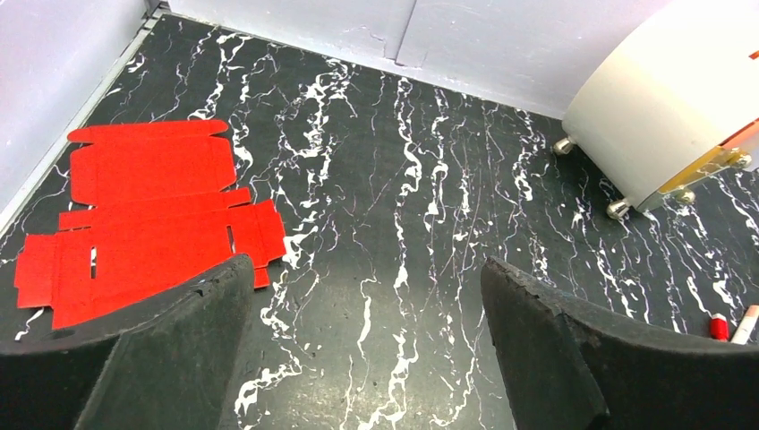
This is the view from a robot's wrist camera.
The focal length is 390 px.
Along the gripper's pointing direction, the paper box at pixel (148,219) lies ahead of the fingertips by seventeen centimetres.
The off-center distance of the paper box at pixel (148,219) from the gripper centerline is twenty-three centimetres to the left.
